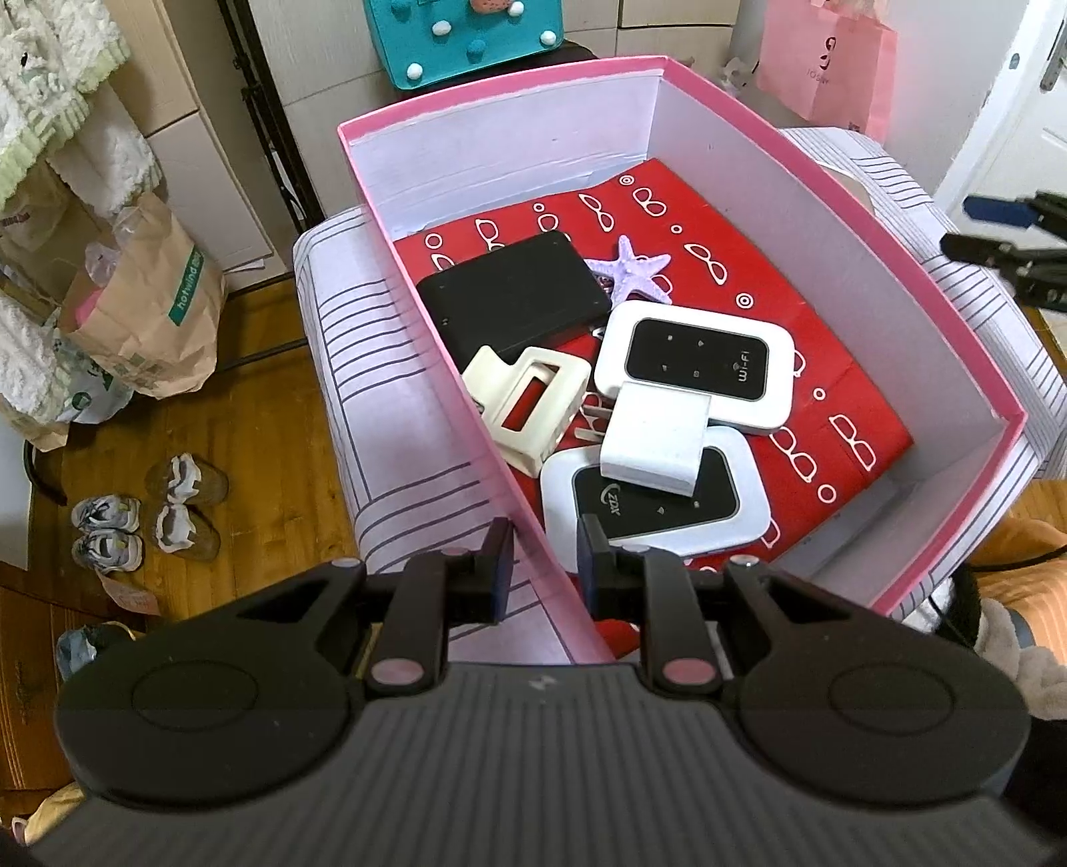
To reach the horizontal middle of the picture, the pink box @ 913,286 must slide left.
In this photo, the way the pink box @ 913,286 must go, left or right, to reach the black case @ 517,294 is left.
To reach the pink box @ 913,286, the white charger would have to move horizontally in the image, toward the right.
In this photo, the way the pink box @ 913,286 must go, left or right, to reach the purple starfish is left.
